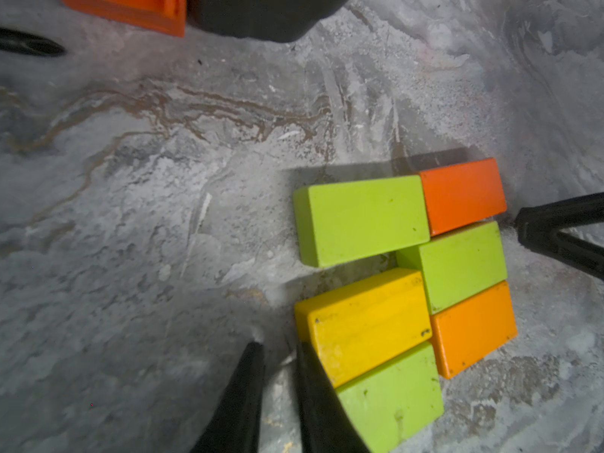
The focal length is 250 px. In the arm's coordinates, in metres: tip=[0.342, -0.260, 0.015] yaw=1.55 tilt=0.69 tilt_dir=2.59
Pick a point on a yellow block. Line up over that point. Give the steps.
Yellow block: at (367, 321)
Going straight down, the gripper lands at: (276, 352)
Offset right in the image ~ 0.033 m
Offset up in the image ~ 0.011 m
Image right, in the arm's axes = (cos(yaw), sin(yaw)) = (cos(1.55), sin(1.55)) = (0.021, 1.000)
Image up, in the arm's axes = (-sin(yaw), cos(yaw)) = (-1.000, 0.021)
Move = offset right * image right + offset up * image up = 0.033 * (0.021, 1.000) + 0.011 * (-1.000, 0.021) = (-0.010, 0.033) m
Goal = tip + move = (0.342, -0.260) + (-0.010, 0.033) = (0.332, -0.227) m
Length of the move = sqrt((-0.010)**2 + 0.033**2) = 0.034 m
Lined up already (within 0.02 m)? 0.034 >= 0.02, so no
